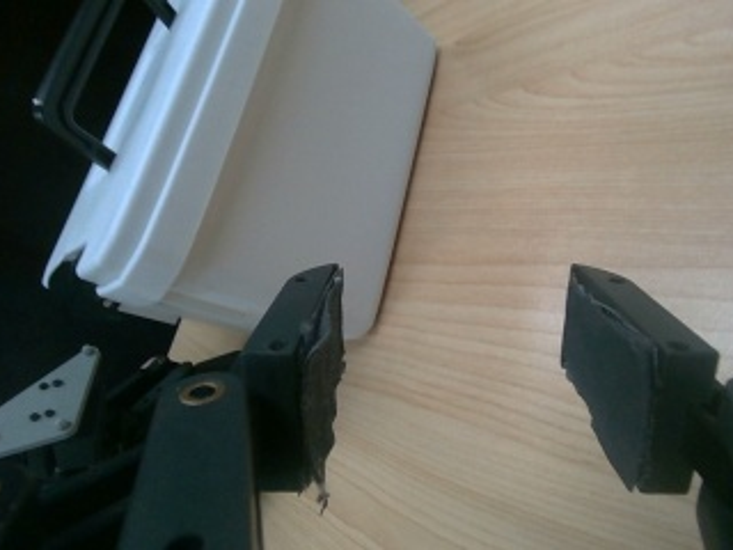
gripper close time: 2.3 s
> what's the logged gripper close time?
2.3 s
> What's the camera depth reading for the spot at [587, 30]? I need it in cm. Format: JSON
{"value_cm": 24.2}
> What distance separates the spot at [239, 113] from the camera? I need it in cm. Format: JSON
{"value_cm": 22.6}
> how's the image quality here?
It's a bit soft and grainy, but the main shapes are still clear.
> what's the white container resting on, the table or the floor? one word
table
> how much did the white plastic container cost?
can't tell from the photo
